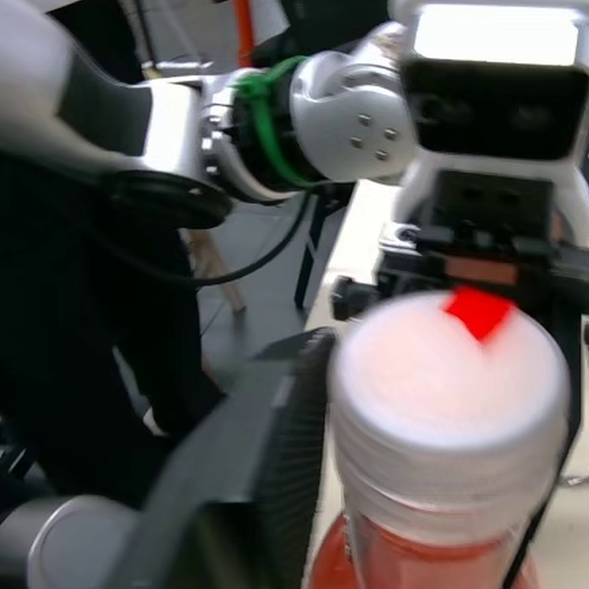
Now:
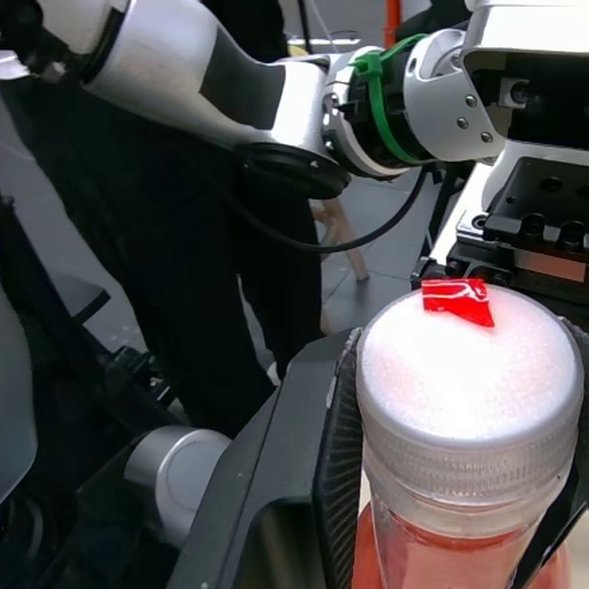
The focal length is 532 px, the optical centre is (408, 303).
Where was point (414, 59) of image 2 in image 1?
[299, 80]
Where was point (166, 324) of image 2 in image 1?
[19, 381]
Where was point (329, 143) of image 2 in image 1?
[212, 168]
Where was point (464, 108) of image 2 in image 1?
[357, 127]
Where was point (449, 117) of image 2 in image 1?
[342, 138]
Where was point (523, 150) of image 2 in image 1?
[439, 162]
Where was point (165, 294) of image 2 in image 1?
[14, 347]
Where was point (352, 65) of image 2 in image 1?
[233, 87]
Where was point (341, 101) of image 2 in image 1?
[224, 124]
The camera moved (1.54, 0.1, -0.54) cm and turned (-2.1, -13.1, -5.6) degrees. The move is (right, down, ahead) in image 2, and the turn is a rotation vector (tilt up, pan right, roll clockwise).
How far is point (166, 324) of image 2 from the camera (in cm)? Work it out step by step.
Match in image 1: (19, 381)
Lens distortion: too large to triangulate
Depth by eye ≈ 74.6 cm
